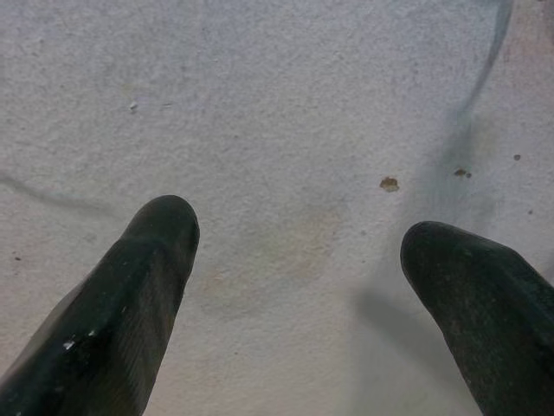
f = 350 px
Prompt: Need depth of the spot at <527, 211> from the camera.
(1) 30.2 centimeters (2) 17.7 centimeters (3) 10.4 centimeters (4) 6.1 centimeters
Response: 2

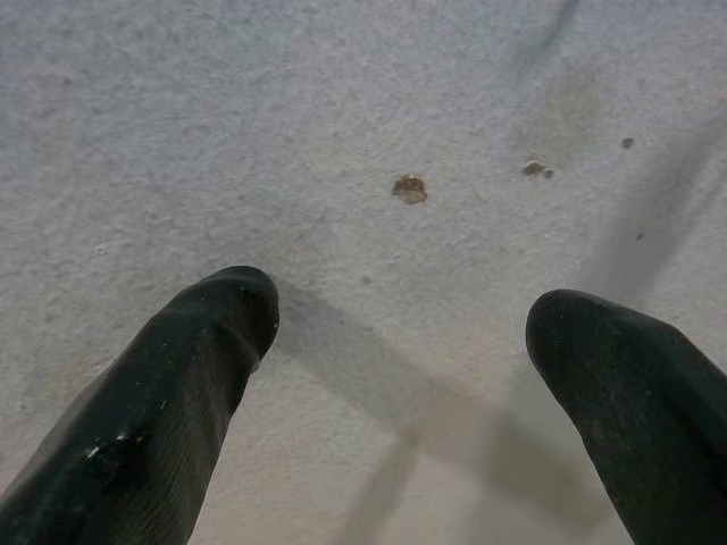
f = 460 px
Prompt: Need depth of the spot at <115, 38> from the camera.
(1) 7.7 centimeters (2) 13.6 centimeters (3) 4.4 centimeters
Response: 1

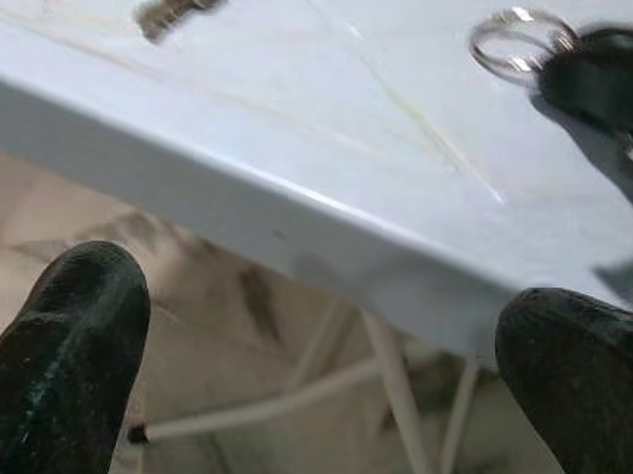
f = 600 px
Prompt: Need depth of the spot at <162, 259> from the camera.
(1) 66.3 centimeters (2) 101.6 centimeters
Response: 2

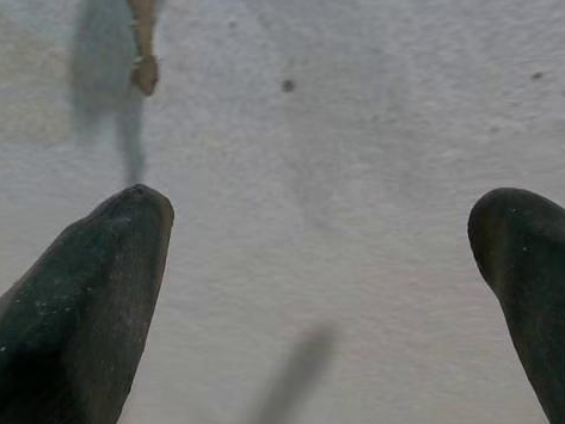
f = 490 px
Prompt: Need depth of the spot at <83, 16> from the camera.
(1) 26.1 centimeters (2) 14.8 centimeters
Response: 2

